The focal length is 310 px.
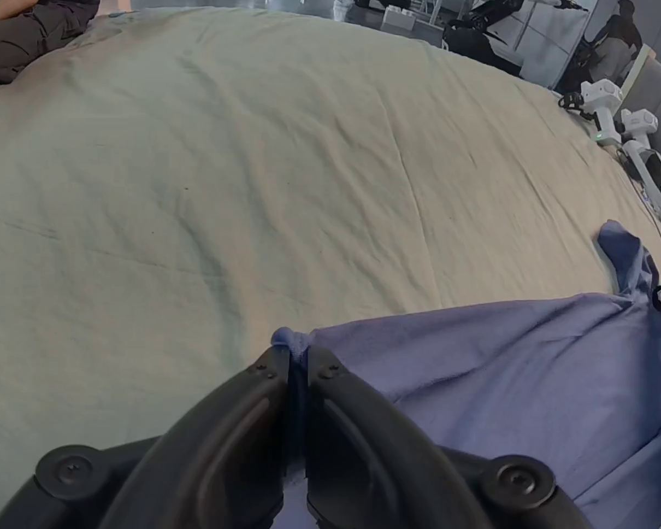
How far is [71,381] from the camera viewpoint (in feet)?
0.441

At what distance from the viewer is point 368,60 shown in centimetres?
46.9

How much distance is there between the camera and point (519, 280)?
257 millimetres

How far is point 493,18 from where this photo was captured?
1.705m

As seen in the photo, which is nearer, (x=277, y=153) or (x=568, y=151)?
(x=277, y=153)

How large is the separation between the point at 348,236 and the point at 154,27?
0.612 metres

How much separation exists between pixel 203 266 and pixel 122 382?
0.092 metres

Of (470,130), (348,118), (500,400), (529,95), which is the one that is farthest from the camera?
(529,95)

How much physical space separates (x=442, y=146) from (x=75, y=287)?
0.399 metres

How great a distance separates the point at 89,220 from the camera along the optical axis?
18.9 cm

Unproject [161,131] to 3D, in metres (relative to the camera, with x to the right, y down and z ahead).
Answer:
(-0.168, -0.129, 0.257)

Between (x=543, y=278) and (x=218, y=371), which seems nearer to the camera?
(x=218, y=371)

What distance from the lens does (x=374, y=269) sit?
0.750 feet

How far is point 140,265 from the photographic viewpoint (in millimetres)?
184

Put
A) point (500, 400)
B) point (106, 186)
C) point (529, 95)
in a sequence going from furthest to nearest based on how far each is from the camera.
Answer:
point (529, 95)
point (106, 186)
point (500, 400)

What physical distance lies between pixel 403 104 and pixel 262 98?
0.201 meters

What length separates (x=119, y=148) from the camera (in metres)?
0.233

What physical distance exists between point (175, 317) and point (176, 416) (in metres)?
0.061

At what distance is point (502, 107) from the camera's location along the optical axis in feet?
1.638

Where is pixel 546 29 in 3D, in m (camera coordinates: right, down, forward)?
(2.127, -2.074, 1.862)

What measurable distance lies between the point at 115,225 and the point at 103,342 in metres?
0.091

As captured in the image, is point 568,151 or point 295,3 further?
point 295,3

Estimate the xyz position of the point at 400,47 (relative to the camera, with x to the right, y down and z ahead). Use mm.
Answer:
(169, -478, 570)
